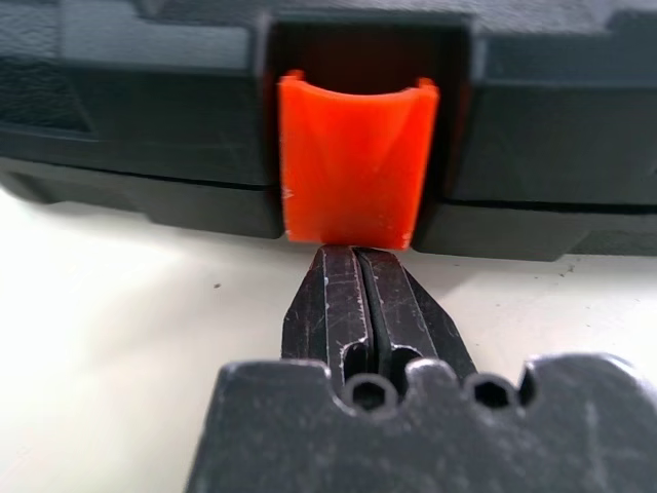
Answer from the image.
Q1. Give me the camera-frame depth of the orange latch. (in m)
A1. It's about 0.072 metres away.

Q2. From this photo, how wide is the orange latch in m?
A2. Around 0.027 metres across.

